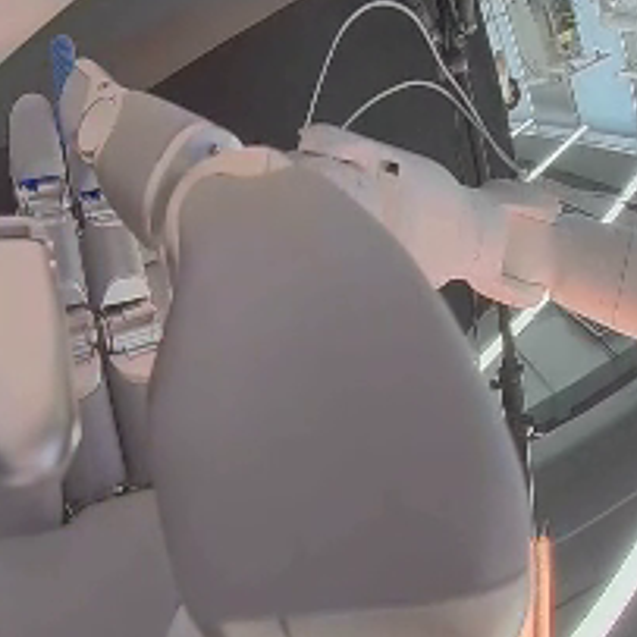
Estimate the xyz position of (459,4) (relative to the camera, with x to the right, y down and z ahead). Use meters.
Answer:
(0.254, -0.393, 0.613)

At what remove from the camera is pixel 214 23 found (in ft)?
1.591

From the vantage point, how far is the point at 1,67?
0.783 ft

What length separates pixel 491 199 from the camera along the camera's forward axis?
1.424 ft

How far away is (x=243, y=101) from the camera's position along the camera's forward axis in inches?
25.44

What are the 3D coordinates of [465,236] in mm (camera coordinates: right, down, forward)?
(145, -59, 408)

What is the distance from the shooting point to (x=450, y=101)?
0.694 m

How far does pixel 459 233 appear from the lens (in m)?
0.398

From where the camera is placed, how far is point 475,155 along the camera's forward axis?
70.0 centimetres

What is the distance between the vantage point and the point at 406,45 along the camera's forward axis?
0.652 m

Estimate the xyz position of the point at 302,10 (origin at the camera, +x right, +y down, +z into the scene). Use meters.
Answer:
(-0.009, -0.387, 0.604)

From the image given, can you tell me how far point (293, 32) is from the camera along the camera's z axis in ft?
2.017
